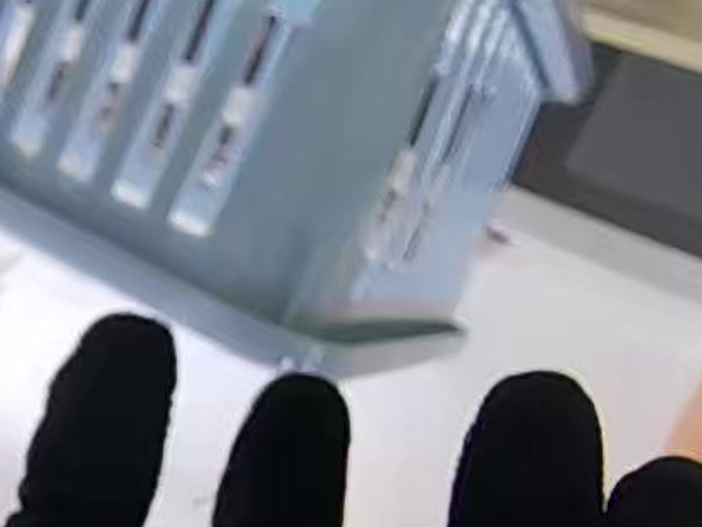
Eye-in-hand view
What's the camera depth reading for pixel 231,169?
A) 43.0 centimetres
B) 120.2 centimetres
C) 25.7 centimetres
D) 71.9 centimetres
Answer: C) 25.7 centimetres
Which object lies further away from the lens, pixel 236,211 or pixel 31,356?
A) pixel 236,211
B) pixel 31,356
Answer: B) pixel 31,356
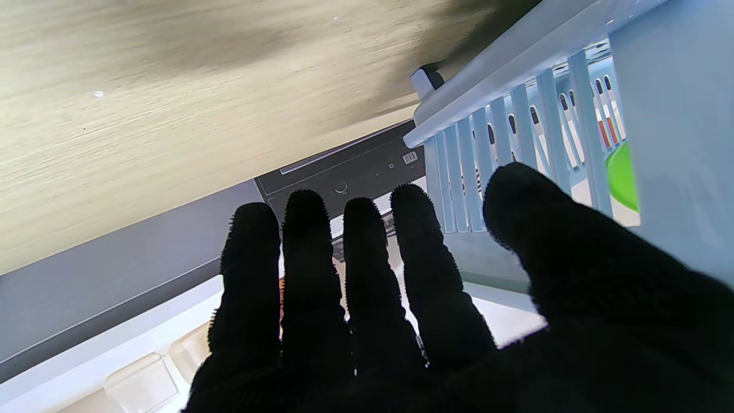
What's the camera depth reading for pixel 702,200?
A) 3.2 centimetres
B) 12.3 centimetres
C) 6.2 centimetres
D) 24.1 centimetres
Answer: B) 12.3 centimetres
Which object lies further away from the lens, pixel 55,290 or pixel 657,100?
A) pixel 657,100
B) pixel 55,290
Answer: B) pixel 55,290
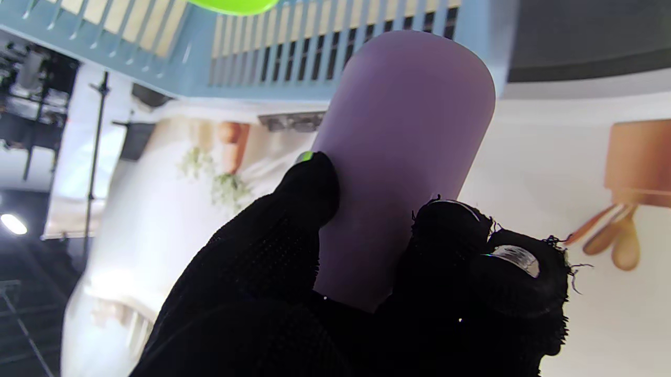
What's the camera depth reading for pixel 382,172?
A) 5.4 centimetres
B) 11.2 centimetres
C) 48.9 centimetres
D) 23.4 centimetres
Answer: B) 11.2 centimetres
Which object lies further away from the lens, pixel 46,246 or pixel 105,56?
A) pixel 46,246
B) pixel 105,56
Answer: A) pixel 46,246
